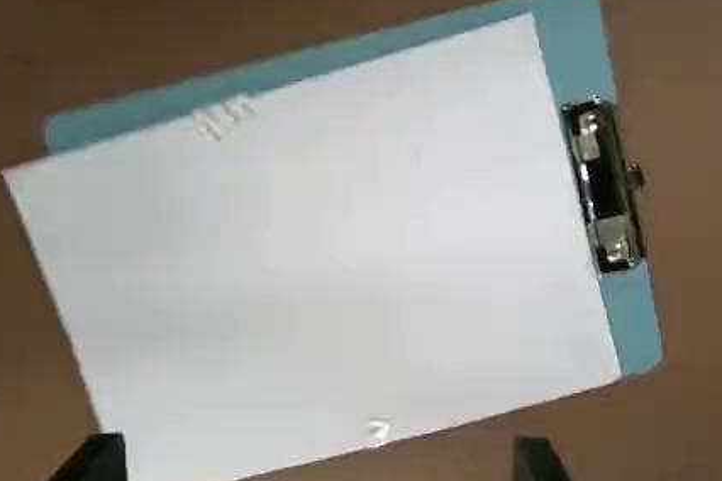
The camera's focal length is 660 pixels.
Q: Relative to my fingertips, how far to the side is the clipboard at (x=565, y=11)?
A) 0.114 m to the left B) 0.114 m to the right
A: B
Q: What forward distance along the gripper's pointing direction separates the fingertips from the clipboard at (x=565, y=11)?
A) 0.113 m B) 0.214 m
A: B
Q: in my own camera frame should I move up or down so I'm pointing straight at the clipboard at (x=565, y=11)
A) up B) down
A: A
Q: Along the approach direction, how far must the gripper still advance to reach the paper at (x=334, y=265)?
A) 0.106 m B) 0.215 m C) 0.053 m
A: B
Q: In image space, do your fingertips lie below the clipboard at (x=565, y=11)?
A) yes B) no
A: A
